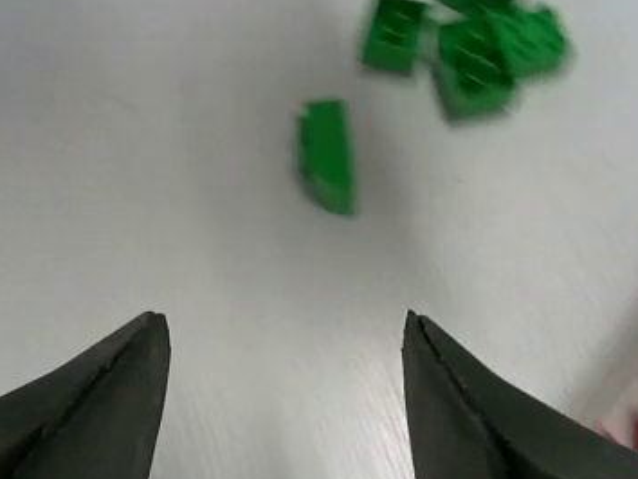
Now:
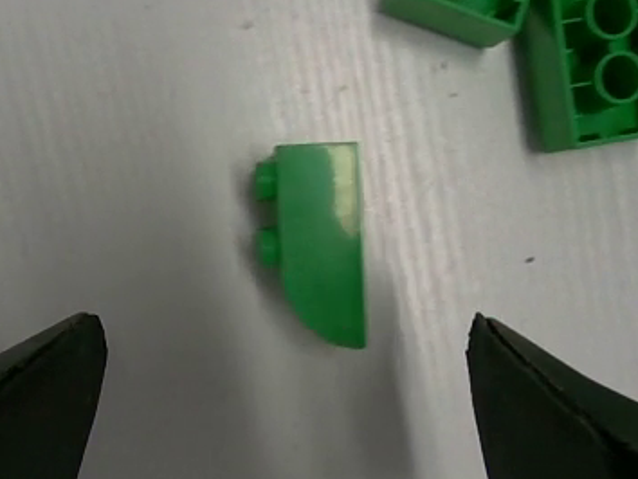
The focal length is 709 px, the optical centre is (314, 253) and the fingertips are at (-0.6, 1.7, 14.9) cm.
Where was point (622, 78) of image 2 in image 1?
[486, 74]
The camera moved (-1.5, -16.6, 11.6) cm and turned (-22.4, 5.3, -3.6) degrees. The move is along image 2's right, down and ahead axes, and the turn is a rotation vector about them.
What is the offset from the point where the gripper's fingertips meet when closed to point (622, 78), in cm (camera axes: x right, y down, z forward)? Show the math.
In image 1: (486, 74)
Lens distortion: small
With the camera's turn undone = (486, 74) rotated by (22.4, -5.3, 3.6) degrees = (467, -252)
Parallax in y = -252 − 78 = -330 px
Pixels from centre = -252 − 253 = -505 px
Depth = (focal length × move down − pixels from centre × move ahead) / parallax = (709 × (-16.6) − (-505) × 11.6) / (-330) = (-11769.4 − (-5858)) / (-330) = -5911.4 / (-330) = 17.9 cm
Right of the camera = (x − centre x) × depth / focal length = (622 − 314) × 17.9 / 709 = 7.8 cm
Down from the camera = (y − centre y) × depth / focal length = (78 − 253) × 17.9 / 709 = -4.4 cm
From the fingertips = (right, down, depth) − fingertips = (7.8, -4.4, 17.9) − (-0.6, 1.7, 14.9) = (8.4, -6.1, 3.0) cm
Would closing now pinch that exact spot? no
